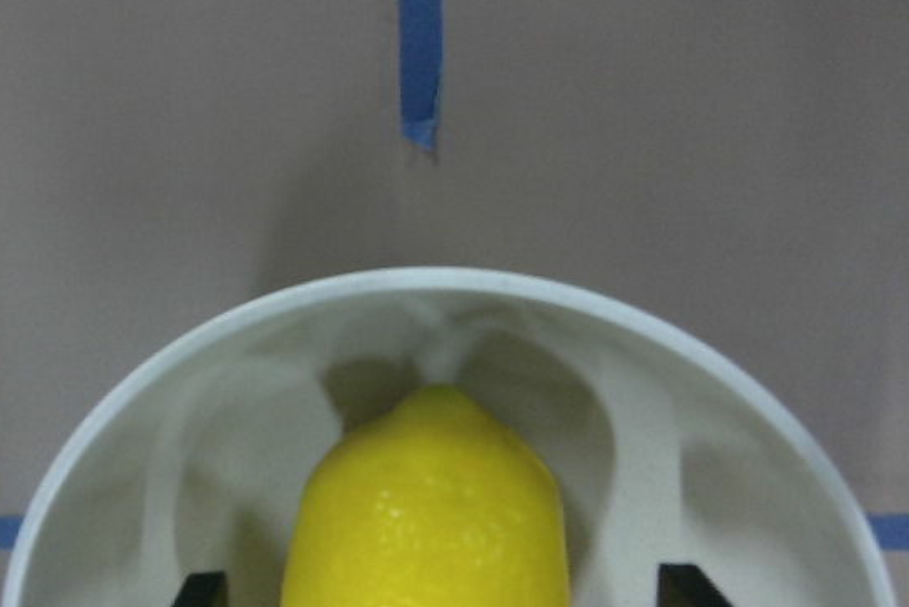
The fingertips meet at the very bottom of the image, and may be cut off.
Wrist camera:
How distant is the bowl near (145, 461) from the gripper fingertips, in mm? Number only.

65

